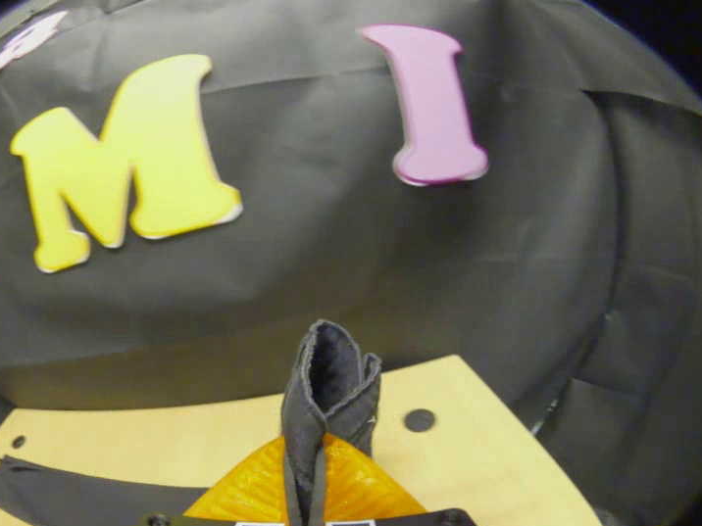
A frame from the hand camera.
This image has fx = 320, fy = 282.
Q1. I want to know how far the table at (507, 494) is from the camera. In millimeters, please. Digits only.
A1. 257

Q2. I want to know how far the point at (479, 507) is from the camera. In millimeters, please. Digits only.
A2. 248

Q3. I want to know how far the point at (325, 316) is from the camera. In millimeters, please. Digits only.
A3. 473

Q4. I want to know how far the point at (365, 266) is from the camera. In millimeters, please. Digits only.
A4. 463

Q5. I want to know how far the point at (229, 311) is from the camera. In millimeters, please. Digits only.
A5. 430

